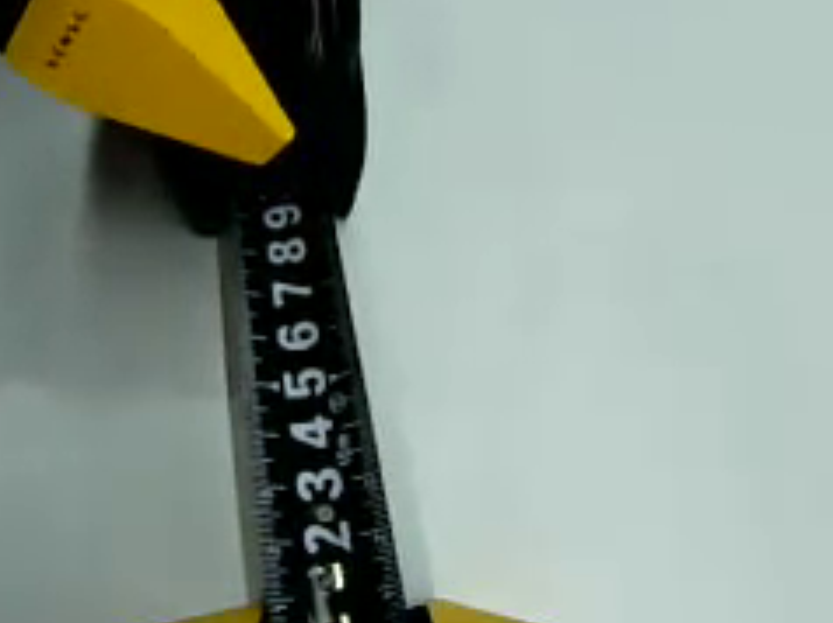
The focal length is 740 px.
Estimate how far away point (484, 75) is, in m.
0.189
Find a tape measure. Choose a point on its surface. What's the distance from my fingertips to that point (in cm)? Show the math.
Where the fingertips would meet: at (370, 579), depth: about 12.5 cm
Tape measure: at (330, 593), depth: about 10.8 cm
Forward = object depth - fingertip depth = 10.8 - 12.5 = -1.7 cm
Right of the fingertips: about -0.7 cm
Down from the fingertips: about -0.6 cm
Straight-line distance = sqrt(forward^2 + right^2 + down^2) = sqrt((-1.7)^2 + (-0.7)^2 + (-0.6)^2) = 1.9 cm
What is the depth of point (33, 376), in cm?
14.9
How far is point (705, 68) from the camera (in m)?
0.190
